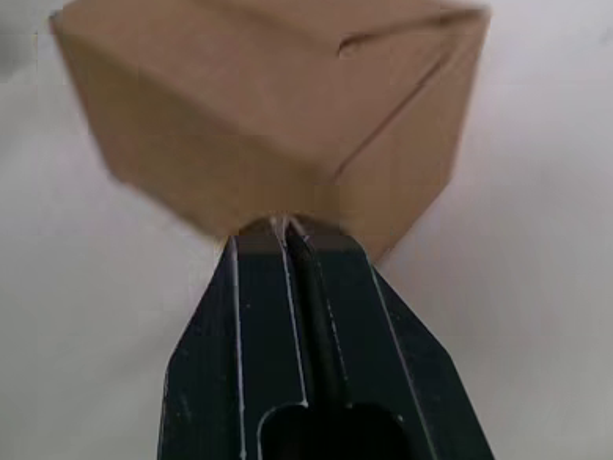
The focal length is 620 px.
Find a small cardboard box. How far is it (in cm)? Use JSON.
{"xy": [258, 77], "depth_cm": 15.3}
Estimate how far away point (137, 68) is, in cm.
16.1
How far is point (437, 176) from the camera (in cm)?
18.4
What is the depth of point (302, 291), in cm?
7.3
